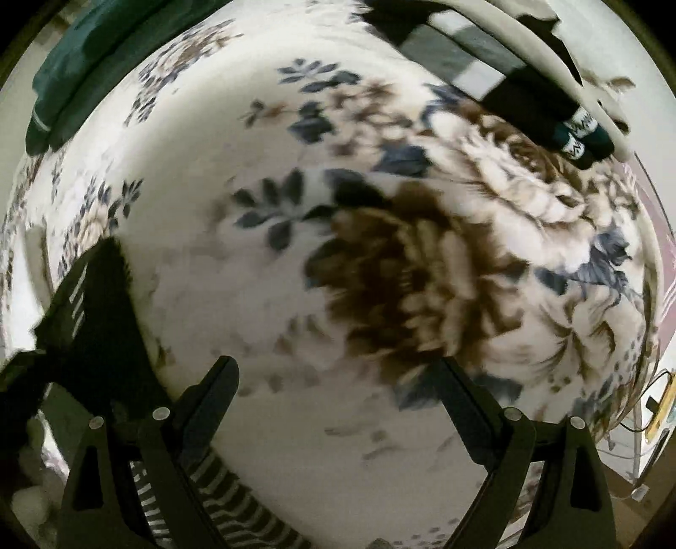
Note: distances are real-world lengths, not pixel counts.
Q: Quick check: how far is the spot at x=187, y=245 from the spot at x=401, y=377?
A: 0.207 metres or so.
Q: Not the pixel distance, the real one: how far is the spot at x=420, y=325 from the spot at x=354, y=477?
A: They're about 0.135 metres apart.
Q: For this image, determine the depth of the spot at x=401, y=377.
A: The spot at x=401, y=377 sits about 0.170 metres away.
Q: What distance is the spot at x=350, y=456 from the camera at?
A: I'd say 0.168 metres.
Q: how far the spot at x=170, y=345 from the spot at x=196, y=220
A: Around 0.116 metres.
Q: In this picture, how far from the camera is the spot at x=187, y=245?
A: Its depth is about 0.197 metres.
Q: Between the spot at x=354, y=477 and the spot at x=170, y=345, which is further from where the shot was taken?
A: The farther one is the spot at x=170, y=345.
